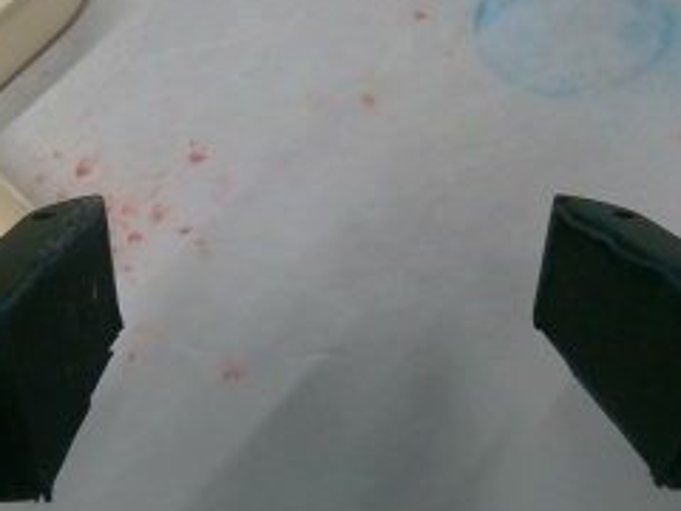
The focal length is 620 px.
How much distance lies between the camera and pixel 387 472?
0.117m

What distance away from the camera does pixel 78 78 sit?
0.176 meters

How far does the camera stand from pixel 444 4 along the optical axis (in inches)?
6.48

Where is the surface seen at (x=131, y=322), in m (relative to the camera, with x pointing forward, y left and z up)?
(0.139, 0.048, -0.015)

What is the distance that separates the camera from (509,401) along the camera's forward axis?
0.120 meters

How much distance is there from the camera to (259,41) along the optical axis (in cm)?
17.0

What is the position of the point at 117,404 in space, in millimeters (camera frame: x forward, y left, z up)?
(131, 49, -33)

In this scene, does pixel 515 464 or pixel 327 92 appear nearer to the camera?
pixel 515 464

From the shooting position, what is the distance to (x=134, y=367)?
0.441ft

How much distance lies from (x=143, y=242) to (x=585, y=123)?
0.349ft

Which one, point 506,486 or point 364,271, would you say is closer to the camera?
point 506,486

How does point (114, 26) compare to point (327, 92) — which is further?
point (114, 26)

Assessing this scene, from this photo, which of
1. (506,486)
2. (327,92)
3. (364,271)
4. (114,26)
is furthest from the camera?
(114,26)

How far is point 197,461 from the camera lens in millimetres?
124

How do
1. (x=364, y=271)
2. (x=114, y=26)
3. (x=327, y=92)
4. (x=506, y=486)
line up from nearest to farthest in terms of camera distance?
(x=506, y=486)
(x=364, y=271)
(x=327, y=92)
(x=114, y=26)

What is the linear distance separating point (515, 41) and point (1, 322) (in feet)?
0.439

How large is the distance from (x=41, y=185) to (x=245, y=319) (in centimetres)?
7.2

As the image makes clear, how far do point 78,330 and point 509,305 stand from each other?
0.083 metres

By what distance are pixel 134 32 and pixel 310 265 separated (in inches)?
3.78

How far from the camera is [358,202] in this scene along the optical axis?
0.143 meters

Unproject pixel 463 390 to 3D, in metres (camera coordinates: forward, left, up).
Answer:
(0.122, -0.024, -0.027)

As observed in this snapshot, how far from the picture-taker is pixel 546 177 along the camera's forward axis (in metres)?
0.139

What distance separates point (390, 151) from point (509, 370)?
5.8 centimetres
